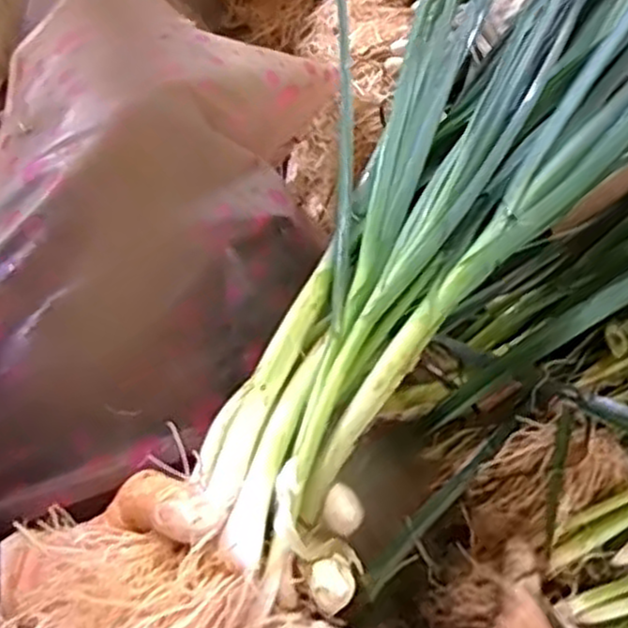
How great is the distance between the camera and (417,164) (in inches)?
16.93

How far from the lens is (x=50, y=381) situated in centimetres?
40.6

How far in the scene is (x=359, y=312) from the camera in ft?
1.278

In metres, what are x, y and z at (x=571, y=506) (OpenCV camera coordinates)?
(0.164, 0.116, 0.489)

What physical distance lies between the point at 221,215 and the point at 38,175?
97 millimetres

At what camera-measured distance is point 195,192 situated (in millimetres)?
409

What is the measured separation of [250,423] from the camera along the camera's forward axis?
14.50 inches

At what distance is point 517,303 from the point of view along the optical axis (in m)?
0.548

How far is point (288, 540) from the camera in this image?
34.7 cm

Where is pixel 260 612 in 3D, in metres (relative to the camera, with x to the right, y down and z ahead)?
(-0.020, 0.118, 0.337)

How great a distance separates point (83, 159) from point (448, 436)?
0.316 meters

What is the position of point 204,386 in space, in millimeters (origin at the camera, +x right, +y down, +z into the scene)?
(-58, 36, 433)

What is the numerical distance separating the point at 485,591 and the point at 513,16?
1.318 ft

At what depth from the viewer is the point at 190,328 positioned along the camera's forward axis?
0.424 meters

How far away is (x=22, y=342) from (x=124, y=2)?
22.4cm

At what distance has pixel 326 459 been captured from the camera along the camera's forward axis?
0.363 metres
